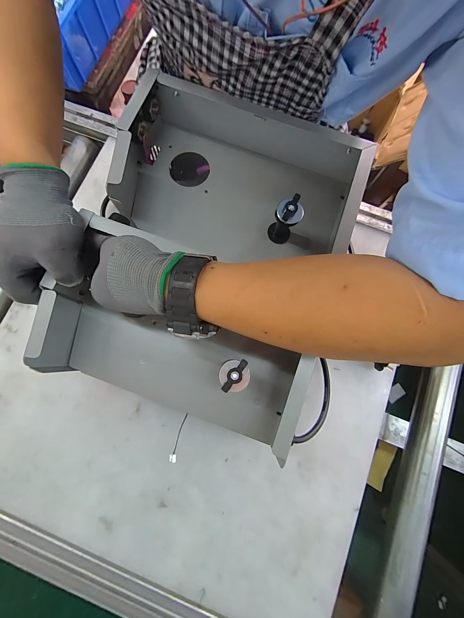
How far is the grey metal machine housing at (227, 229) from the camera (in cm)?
29.3
